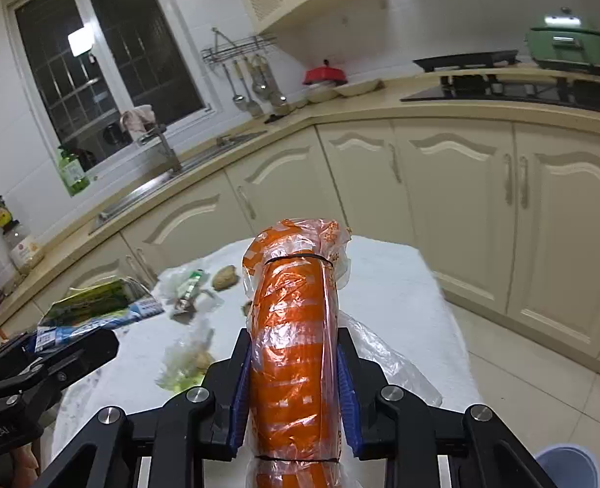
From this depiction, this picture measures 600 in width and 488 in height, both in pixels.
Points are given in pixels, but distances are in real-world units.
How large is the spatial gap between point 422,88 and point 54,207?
1838 millimetres

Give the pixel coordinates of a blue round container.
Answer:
[569, 478]

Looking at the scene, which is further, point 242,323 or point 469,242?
point 469,242

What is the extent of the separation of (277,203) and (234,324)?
87.1 cm

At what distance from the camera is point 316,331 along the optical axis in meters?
0.104

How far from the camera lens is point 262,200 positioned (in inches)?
45.87

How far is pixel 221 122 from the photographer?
5.174ft

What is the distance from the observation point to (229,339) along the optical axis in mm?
353

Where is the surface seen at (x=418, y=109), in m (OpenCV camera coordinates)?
(0.348, -0.399, 0.775)

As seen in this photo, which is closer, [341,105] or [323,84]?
[341,105]

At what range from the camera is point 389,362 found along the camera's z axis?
0.140 meters

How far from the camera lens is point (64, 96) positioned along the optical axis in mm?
1126

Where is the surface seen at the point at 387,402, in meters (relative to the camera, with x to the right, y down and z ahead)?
(0.025, 0.044, 0.073)

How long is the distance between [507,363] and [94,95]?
2279mm

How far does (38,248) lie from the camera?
1.097m

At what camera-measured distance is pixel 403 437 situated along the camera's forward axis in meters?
0.060

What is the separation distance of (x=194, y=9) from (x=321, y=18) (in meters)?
0.752

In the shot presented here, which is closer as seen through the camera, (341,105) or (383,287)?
(383,287)
